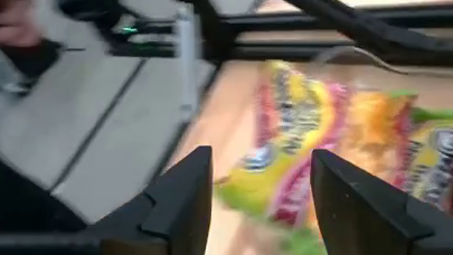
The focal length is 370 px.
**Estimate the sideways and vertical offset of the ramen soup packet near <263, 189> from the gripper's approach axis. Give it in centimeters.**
right by 1.0 cm; down by 7.2 cm

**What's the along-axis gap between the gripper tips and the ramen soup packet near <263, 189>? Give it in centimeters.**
approx. 9.3 cm

